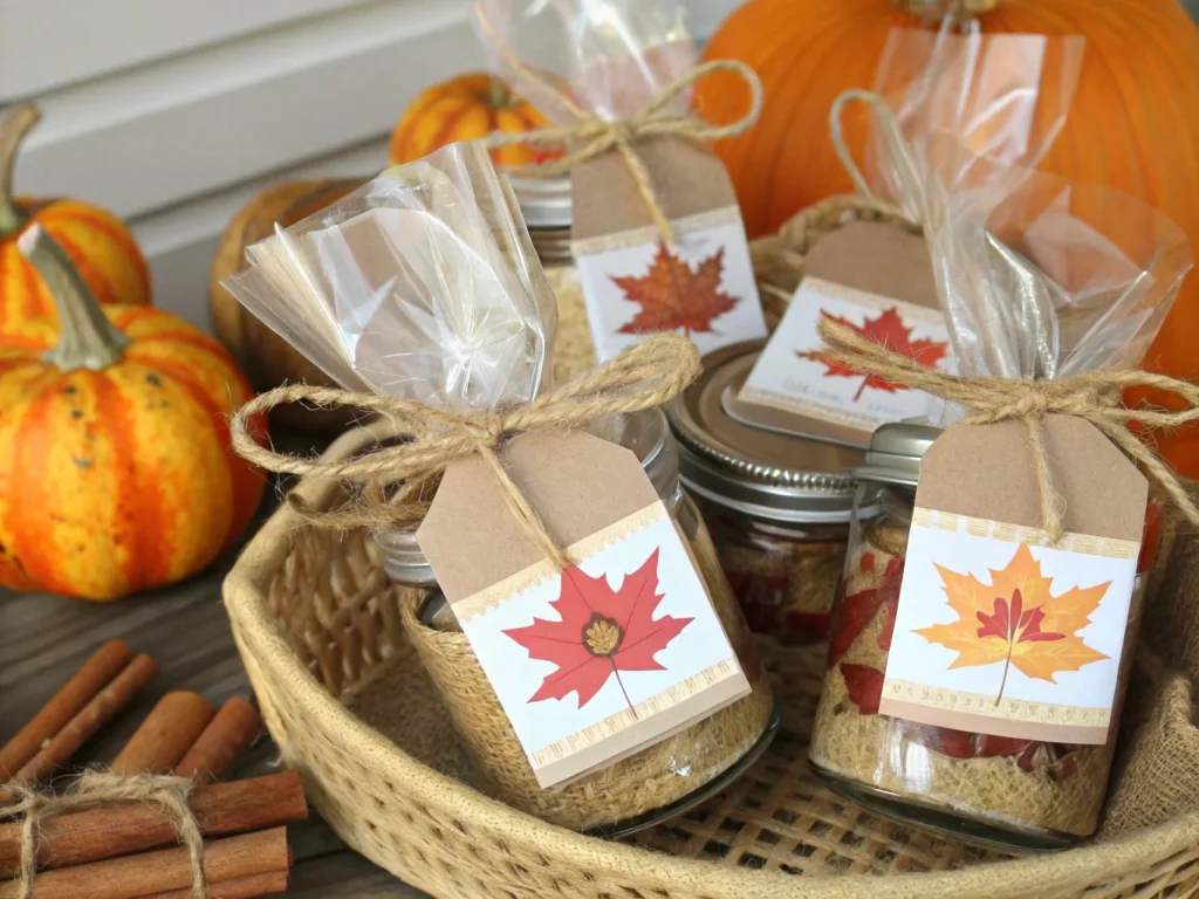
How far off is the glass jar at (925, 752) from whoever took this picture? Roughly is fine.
About 449 mm.
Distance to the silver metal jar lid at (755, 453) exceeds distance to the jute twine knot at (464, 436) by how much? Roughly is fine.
About 95 mm.
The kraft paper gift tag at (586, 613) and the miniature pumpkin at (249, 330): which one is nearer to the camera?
The kraft paper gift tag.
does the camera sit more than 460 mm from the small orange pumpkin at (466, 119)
Yes.
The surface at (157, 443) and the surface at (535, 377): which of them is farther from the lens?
The surface at (157, 443).
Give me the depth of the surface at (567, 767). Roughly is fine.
About 438 mm.
